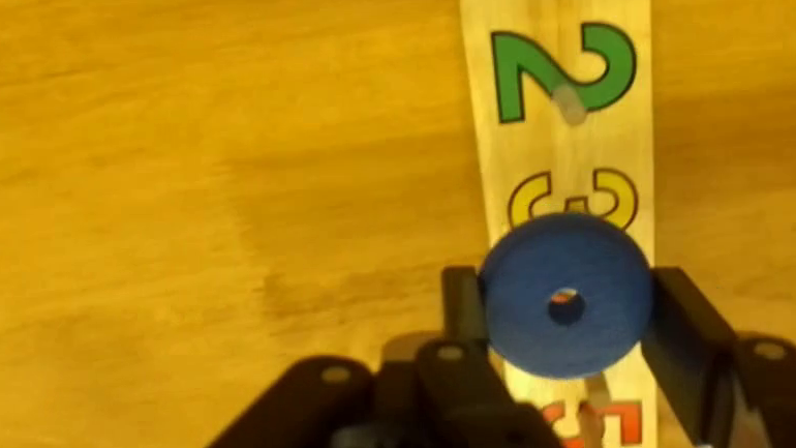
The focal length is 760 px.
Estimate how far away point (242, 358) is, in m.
0.282
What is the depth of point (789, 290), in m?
0.265
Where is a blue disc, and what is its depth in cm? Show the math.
Position in the image: (565, 273)
Opposite edges: (558, 214), (578, 376)
Size in the image = sqrt((578 - 558)^2 + (376 - 214)^2) = 163 px
Actual size ≈ 3.5 cm
Distance = focal length * actual size / size in the image = 760 * 3.5 / 163 = 16.3 cm
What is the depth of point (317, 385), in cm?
11.3
